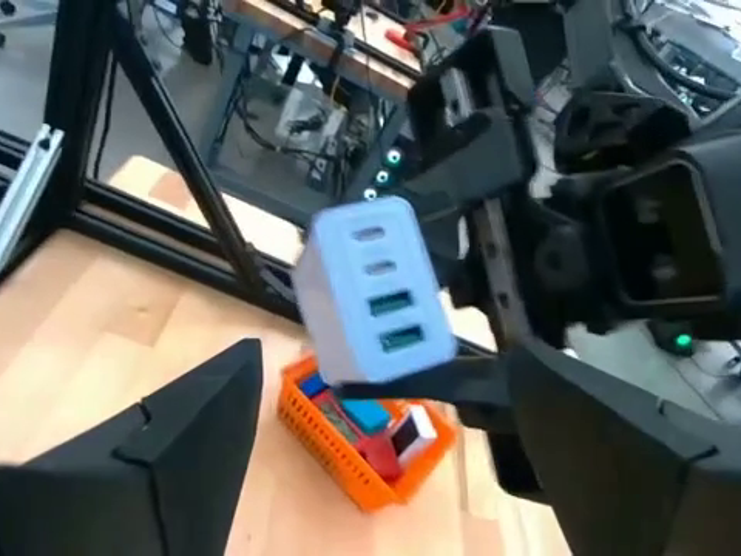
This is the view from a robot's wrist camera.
To face the white charger block near (374, 318) head-on, the hand should translate 0.3 cm to the left and 0.1 cm up.
From the end effector fingertips to the blue charger block near (368, 414) it is 38.6 cm.
Only counting the approach direction, the white charger block near (374, 318) is forward of the fingertip plane by 1.8 cm.
